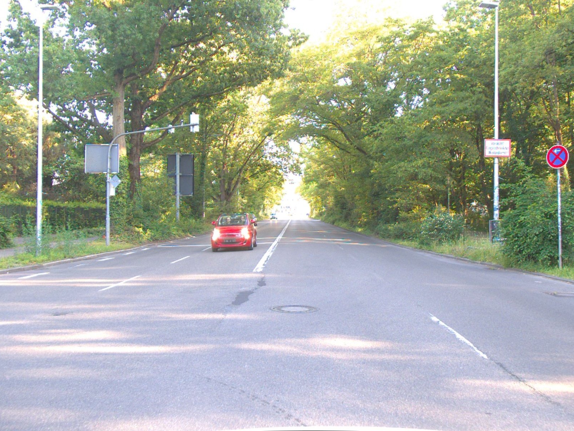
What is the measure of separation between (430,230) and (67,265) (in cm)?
1489

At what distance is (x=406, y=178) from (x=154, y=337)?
1086 inches

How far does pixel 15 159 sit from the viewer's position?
5236 centimetres

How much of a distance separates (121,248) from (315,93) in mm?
20030

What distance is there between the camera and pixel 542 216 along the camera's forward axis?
621 inches

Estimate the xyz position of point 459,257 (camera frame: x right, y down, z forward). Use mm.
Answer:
(6224, 1454, 20707)

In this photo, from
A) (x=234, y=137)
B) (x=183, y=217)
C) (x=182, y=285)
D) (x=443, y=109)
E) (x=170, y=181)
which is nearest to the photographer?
(x=182, y=285)

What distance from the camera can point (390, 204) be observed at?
3669 cm

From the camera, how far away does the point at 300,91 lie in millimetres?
47592

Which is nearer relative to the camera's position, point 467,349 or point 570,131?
point 467,349

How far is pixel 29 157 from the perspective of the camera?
1914 inches

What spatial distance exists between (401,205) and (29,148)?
100ft

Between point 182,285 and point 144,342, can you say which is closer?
point 144,342

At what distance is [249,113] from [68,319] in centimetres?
5947

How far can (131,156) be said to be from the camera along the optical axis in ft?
111

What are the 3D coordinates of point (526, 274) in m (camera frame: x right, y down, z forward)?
(6.47, 1.51, 15.44)

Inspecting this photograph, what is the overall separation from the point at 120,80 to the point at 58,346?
80.7 feet

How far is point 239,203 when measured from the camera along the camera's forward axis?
7707cm

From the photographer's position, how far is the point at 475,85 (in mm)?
33422

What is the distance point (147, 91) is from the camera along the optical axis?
35586 mm

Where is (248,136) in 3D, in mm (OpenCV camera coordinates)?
(-4663, -9238, 71169)

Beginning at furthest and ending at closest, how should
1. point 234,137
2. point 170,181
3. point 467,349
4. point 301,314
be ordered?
1. point 234,137
2. point 170,181
3. point 301,314
4. point 467,349

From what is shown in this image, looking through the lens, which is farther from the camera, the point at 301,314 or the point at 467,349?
the point at 301,314
